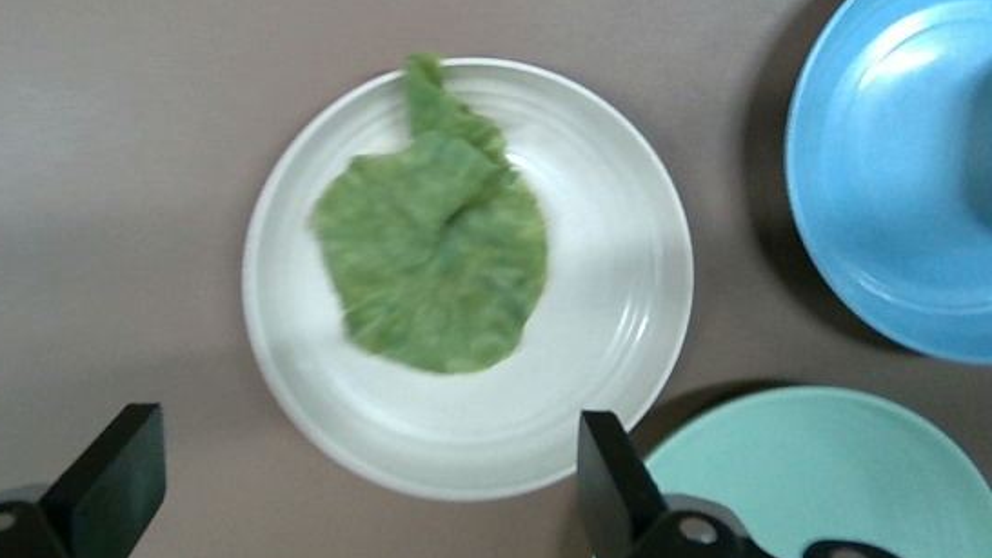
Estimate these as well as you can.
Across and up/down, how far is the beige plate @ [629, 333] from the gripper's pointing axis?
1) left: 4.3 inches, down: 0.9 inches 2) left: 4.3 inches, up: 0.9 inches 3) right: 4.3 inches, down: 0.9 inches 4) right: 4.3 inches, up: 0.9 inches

3

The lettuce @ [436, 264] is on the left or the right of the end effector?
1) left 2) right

2

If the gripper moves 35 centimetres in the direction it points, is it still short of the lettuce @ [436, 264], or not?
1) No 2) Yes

1

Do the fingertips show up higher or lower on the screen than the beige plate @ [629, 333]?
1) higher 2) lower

2

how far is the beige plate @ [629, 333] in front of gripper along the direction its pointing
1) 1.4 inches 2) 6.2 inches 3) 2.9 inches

2

